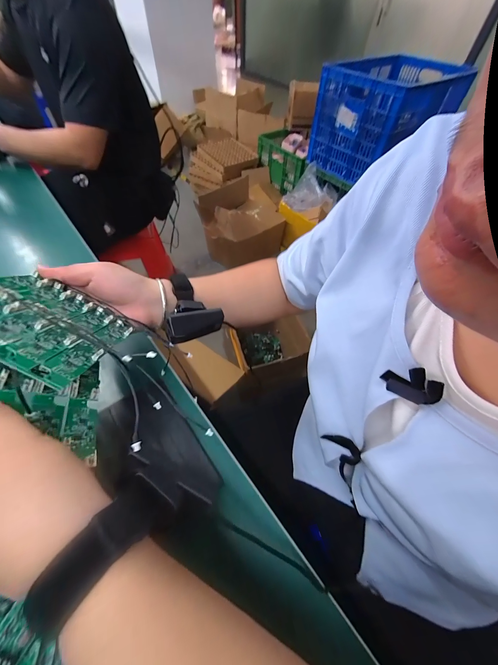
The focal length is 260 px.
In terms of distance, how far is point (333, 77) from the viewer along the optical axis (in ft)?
3.652

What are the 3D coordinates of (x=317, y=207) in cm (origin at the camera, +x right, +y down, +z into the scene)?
(35.2, -64.3, 131.2)

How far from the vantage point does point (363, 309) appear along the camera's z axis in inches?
9.69

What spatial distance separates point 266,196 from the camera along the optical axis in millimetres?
1591

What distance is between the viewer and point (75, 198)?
821mm

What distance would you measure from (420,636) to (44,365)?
60.5 centimetres

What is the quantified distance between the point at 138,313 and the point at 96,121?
2.226 ft

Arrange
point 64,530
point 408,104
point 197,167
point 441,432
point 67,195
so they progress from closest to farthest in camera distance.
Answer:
point 64,530
point 441,432
point 67,195
point 408,104
point 197,167

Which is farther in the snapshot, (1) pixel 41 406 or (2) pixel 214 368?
(2) pixel 214 368

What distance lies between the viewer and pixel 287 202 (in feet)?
4.646

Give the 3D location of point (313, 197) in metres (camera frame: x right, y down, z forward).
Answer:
(0.341, -0.717, 1.355)

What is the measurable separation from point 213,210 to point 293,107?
82.5cm

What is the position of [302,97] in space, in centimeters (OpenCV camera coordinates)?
(30.8, -134.6, 146.6)

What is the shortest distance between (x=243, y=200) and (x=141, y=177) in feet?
2.315

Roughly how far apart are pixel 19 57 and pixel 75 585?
1206 millimetres

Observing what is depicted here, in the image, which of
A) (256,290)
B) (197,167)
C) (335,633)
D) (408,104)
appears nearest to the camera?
(335,633)

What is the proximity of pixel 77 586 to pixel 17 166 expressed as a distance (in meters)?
0.986

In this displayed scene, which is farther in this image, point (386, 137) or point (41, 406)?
point (386, 137)

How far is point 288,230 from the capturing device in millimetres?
1431

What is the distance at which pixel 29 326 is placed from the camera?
20.3 cm

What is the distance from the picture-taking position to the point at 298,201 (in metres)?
1.394

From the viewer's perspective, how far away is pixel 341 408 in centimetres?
26.2
